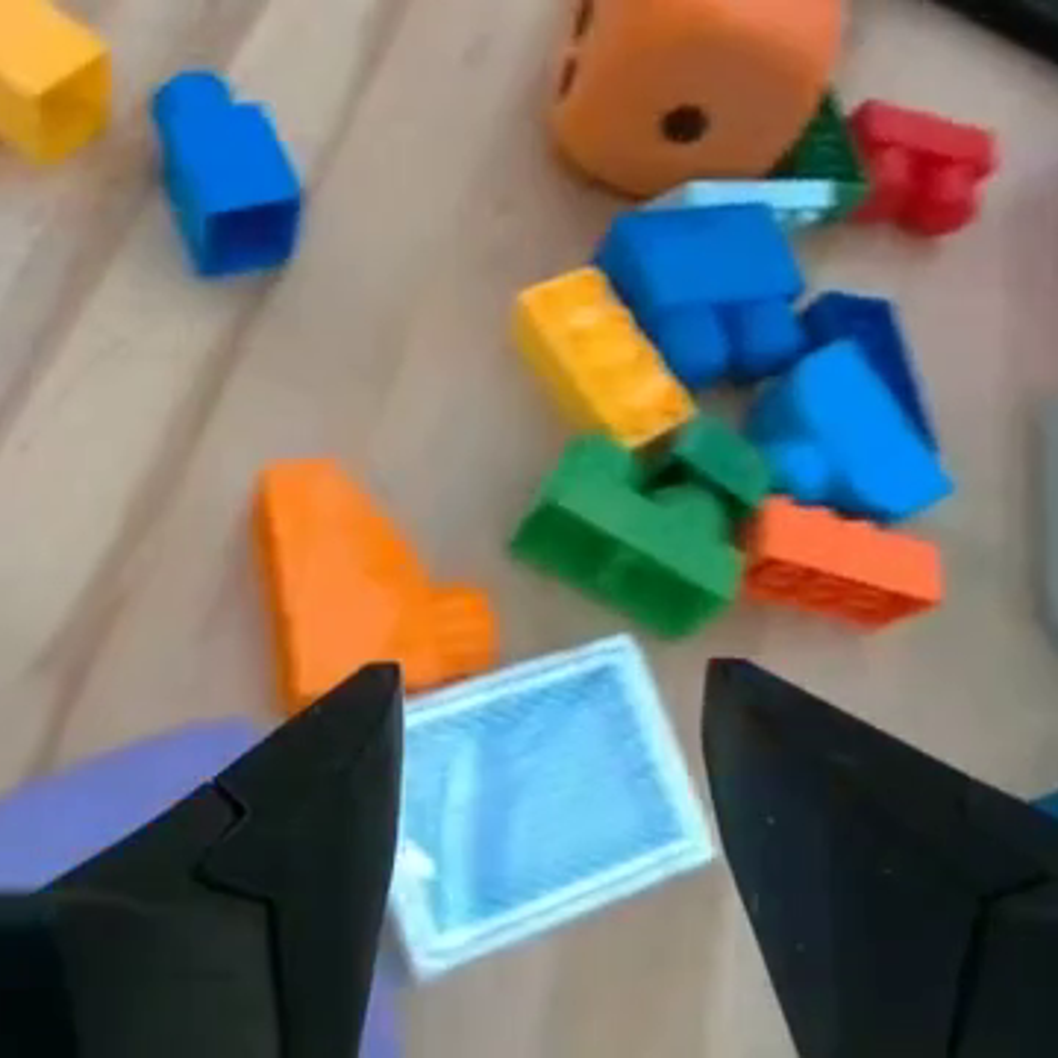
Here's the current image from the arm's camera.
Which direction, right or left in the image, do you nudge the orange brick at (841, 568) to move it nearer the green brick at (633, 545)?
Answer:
left
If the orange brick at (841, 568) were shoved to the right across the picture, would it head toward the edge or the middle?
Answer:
the edge
